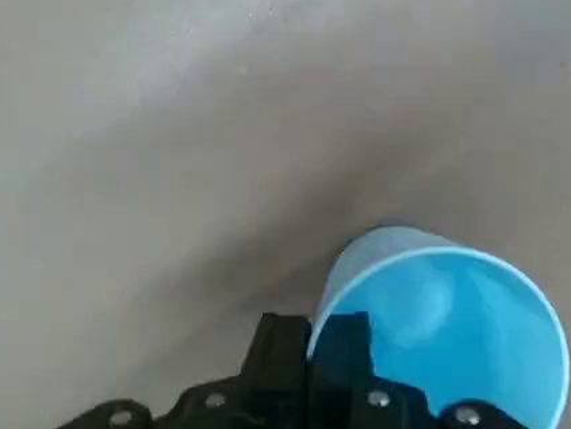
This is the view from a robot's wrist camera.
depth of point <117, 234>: 22.4 centimetres
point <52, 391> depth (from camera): 24.4 centimetres
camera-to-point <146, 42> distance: 20.3 centimetres
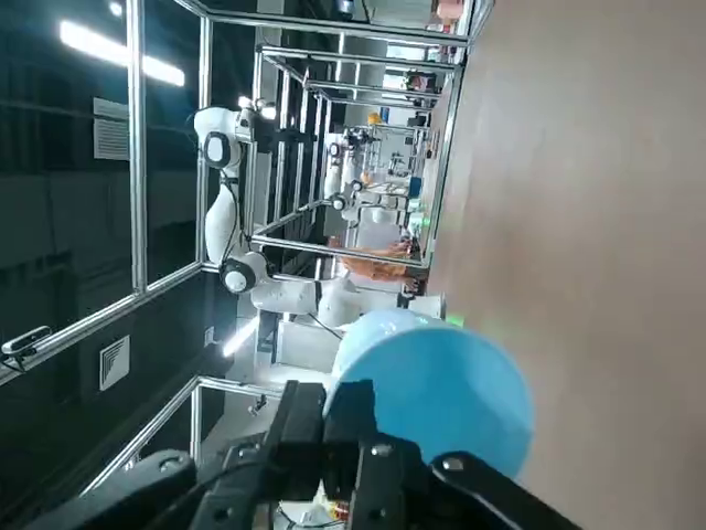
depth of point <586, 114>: 45.7 centimetres
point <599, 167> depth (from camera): 40.3 centimetres
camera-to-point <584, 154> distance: 44.6 centimetres
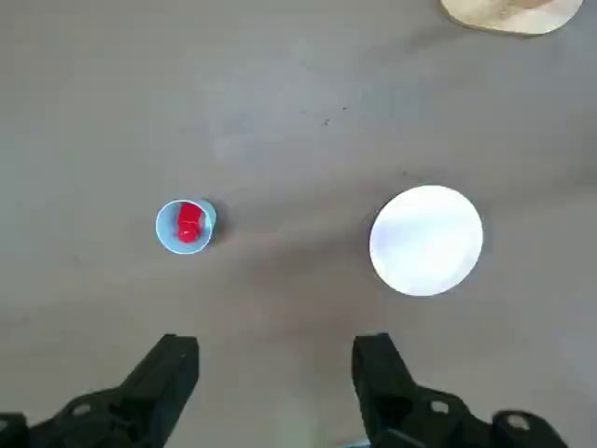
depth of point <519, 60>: 53.8 centimetres
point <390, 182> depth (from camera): 57.3 centimetres
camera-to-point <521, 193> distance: 58.5 centimetres
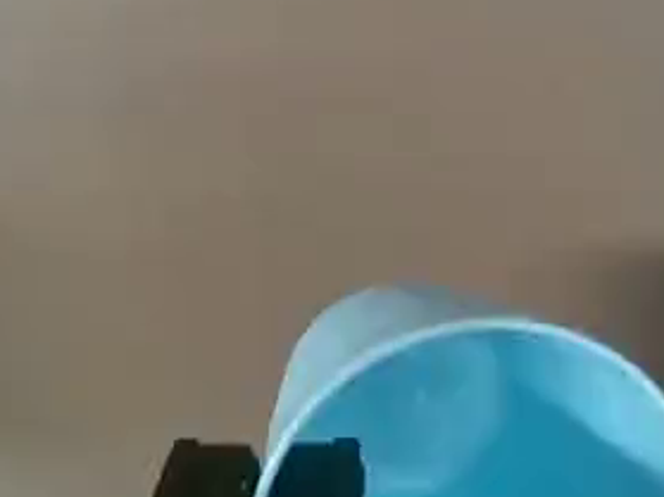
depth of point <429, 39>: 32.5 centimetres
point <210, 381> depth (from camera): 46.0 centimetres
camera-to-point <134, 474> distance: 52.9 centimetres
